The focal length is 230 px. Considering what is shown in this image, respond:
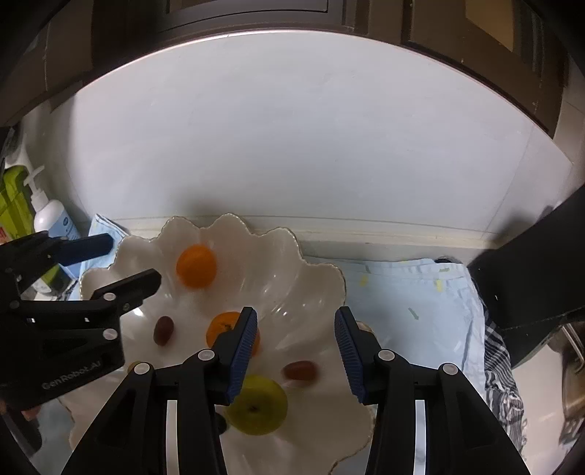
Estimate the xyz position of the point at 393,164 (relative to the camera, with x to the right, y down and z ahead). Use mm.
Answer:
(94, -83, 191)

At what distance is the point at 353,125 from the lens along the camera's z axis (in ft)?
0.543

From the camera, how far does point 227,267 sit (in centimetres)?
22.6

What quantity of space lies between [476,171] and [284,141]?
215 mm

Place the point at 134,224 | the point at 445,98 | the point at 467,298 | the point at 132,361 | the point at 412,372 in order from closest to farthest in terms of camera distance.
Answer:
the point at 412,372
the point at 445,98
the point at 132,361
the point at 467,298
the point at 134,224

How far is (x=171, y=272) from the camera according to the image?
220 mm

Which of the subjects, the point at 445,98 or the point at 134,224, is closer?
the point at 445,98

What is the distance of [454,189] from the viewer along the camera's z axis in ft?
0.672

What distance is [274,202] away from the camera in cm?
22.8

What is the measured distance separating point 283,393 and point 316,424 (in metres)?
0.035

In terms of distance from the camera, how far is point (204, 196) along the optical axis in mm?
219

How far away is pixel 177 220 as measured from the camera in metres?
0.218

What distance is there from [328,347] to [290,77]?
0.697ft

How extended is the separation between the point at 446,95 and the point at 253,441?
1.104ft

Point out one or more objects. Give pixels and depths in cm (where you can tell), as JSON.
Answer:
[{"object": "white wall", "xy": [292, 127], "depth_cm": 16.9}, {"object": "white scalloped bowl", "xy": [314, 278], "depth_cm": 18.9}, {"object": "checked cloth", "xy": [505, 376]}, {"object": "light blue cloth", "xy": [413, 292], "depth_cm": 23.1}, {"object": "green fruit", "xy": [257, 405], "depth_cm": 12.3}]

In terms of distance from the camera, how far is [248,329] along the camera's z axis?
103mm

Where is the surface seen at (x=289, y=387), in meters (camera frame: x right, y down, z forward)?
(-0.005, 0.112, 0.162)

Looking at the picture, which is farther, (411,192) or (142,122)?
(411,192)
